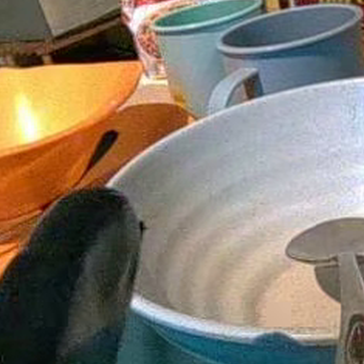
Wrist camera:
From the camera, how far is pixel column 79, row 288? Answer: about 7 centimetres
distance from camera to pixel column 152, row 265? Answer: about 21 centimetres
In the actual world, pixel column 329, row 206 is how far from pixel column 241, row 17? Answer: about 19 centimetres
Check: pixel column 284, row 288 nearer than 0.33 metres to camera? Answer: yes
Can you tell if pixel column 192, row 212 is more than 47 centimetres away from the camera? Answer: no
